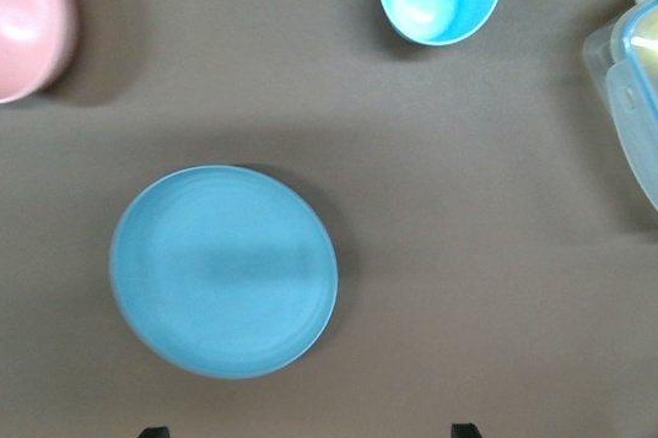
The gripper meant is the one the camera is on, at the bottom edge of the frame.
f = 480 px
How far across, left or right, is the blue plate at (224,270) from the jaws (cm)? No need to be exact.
left 10 centimeters
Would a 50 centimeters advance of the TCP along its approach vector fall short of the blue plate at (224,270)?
no
